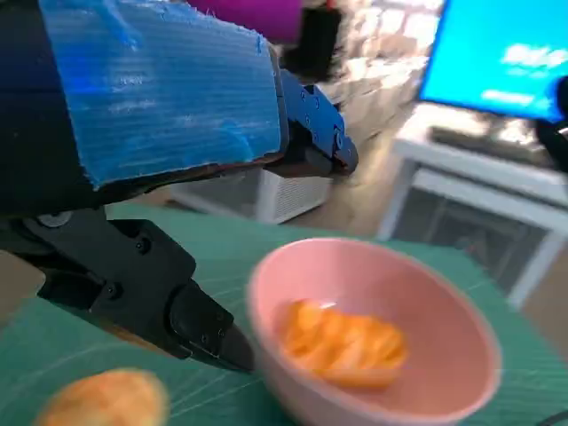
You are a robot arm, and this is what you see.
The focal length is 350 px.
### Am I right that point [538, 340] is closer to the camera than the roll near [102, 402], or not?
no

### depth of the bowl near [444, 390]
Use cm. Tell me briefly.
Maybe 27.4 centimetres.

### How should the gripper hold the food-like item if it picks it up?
Gently, without squeezing hard

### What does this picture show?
A black robot gripper with blue tape on it is over a green surface, beside a pink bowl holding an orange-brown bread-like item, with another rounded item nearby and a lit screen in the background.

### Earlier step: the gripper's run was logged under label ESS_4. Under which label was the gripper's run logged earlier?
The gripper's run was logged under label ESS_4.

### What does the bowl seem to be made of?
Smooth plastic or ceramic

